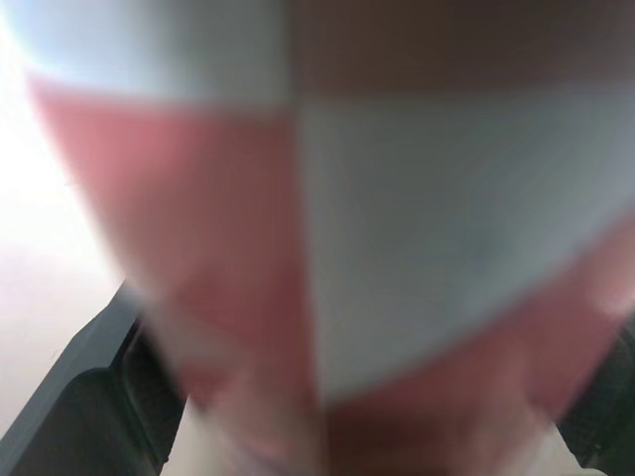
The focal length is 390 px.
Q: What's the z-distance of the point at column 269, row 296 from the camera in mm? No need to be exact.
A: Approximately 88mm.
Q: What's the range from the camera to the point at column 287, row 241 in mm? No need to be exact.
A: Approximately 92mm.
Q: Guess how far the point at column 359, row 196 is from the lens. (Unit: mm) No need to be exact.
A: Approximately 89mm.
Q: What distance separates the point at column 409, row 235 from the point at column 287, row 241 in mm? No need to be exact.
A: Approximately 28mm.
